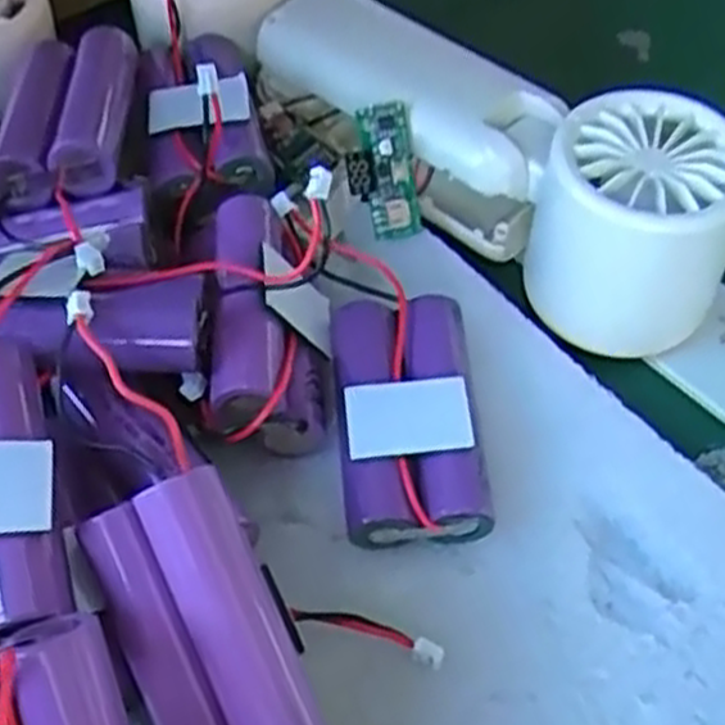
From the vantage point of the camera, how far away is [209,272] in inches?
10.17

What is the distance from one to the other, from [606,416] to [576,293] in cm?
3.7

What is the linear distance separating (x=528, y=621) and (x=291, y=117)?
0.178 m

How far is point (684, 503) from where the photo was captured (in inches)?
10.04

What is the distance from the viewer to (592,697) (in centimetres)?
22.4

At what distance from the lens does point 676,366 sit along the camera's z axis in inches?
11.47

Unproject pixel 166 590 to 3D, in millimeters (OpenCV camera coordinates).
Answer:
(-40, 47, 207)

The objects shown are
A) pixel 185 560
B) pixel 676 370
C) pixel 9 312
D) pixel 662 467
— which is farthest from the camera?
pixel 676 370

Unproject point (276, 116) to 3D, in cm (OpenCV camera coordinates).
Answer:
(-2.7, -7.8, 32.4)

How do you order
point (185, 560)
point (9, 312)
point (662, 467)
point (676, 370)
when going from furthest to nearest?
1. point (676, 370)
2. point (662, 467)
3. point (9, 312)
4. point (185, 560)

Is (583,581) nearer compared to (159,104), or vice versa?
(583,581)

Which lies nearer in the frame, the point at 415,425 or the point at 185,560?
the point at 185,560

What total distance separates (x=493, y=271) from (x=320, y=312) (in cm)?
6.4

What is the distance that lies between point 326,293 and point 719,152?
113 millimetres

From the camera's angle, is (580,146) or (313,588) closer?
(313,588)

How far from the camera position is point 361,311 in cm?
27.3

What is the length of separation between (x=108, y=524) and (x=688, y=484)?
14.6 cm

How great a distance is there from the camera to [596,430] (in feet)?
0.878

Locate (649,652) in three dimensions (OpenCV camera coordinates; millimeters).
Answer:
(67, 67, 228)

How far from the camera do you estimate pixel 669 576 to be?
0.242 metres

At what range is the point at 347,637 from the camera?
0.761ft

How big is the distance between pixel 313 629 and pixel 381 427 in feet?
0.166

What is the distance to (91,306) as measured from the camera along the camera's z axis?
23.1 cm
